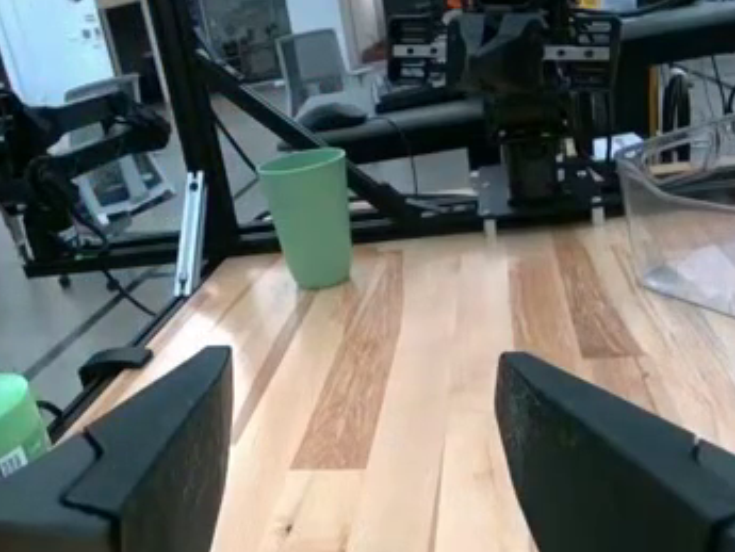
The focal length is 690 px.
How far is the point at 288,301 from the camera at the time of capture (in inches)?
26.06

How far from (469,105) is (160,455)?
44.53 inches

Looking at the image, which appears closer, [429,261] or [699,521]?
[699,521]

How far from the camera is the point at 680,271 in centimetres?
54.1

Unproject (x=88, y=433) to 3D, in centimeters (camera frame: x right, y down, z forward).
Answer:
(-3.0, 1.7, 7.3)

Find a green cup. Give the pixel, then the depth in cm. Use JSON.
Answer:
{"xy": [307, 216], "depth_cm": 64.6}

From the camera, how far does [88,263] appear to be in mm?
857

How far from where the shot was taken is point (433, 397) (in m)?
0.47

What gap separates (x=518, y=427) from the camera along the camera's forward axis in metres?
0.10

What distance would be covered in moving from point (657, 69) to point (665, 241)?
2.941ft

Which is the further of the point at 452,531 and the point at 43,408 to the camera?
the point at 43,408

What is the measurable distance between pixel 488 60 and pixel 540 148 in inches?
9.22

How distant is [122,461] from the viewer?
0.07 metres

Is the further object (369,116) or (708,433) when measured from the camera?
(369,116)

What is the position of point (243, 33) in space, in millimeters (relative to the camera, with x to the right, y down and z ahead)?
(-920, -1801, 5028)

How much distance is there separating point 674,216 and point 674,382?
0.14 m

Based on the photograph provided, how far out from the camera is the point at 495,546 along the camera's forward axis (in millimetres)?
336

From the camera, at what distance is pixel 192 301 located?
27.61 inches
